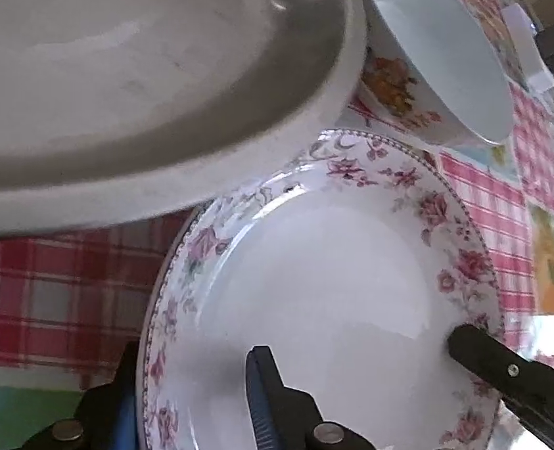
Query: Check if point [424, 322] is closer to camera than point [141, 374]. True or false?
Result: false
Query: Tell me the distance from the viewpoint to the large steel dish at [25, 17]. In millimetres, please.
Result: Around 96 millimetres.
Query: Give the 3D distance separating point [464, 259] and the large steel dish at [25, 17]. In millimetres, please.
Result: About 208 millimetres.
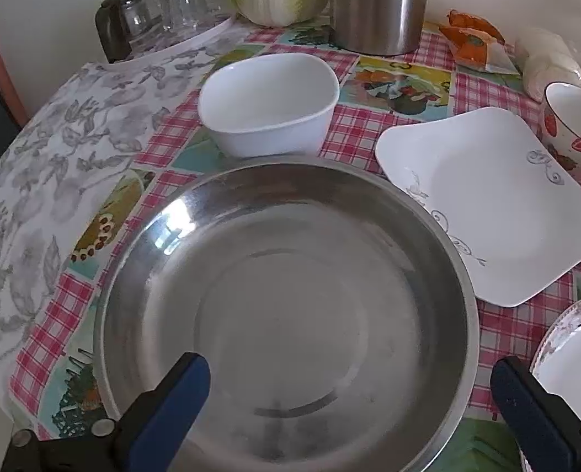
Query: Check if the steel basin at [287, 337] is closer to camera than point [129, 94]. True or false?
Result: true
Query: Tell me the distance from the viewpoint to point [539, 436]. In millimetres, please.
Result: Around 57 millimetres.
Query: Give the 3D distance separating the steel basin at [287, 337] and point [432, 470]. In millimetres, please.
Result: About 124 millimetres.
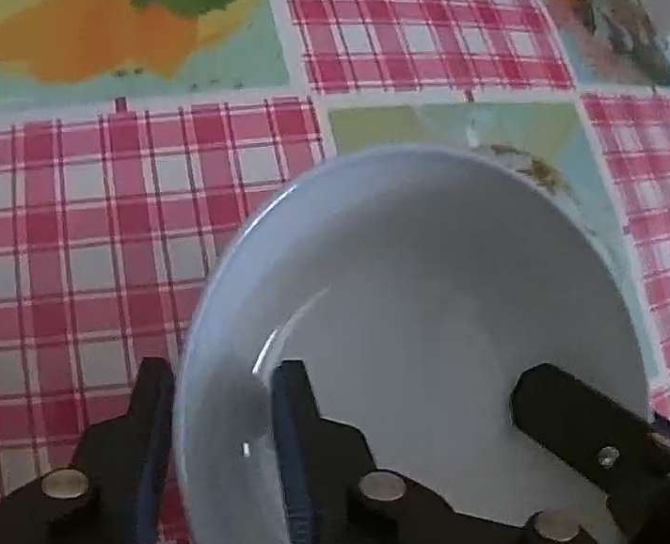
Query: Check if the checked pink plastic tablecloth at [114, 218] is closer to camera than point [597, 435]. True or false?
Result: false
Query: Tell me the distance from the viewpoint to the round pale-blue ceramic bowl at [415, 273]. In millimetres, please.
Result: Around 153 millimetres.
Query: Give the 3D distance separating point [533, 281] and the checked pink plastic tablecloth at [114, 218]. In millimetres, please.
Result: About 117 millimetres.
